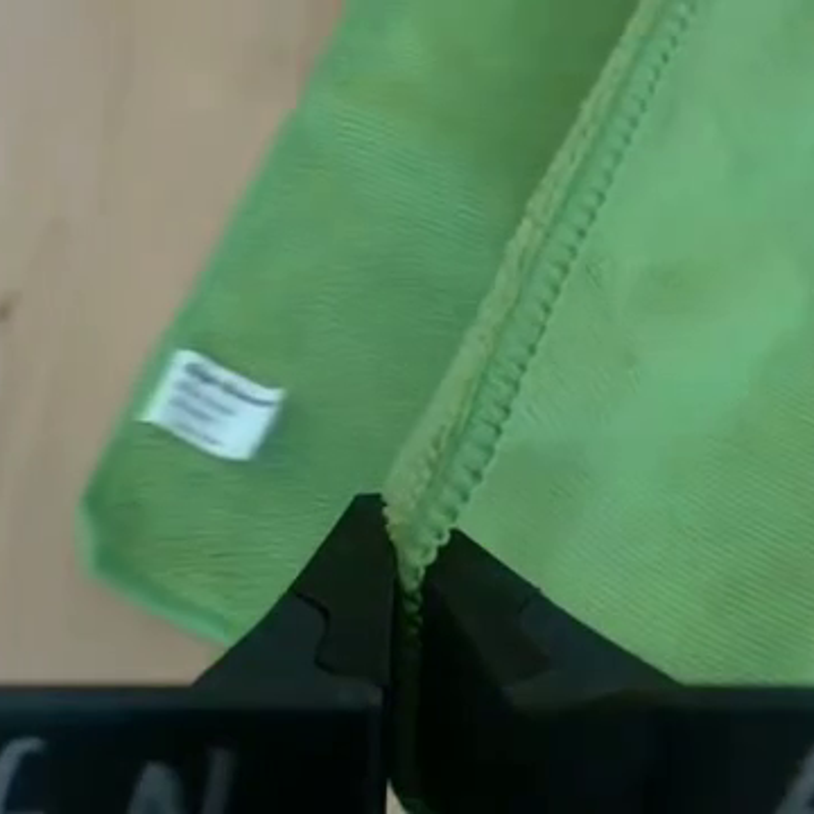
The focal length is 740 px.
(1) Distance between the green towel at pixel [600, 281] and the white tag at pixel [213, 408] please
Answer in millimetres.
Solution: 101 mm.
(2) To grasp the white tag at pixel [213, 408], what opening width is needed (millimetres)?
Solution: 19 mm.
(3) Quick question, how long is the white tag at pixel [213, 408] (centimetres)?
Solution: 2.8 cm.
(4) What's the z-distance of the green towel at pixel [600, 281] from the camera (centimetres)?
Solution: 18.4 cm.
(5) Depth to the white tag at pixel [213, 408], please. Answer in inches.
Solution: 6.9 in.
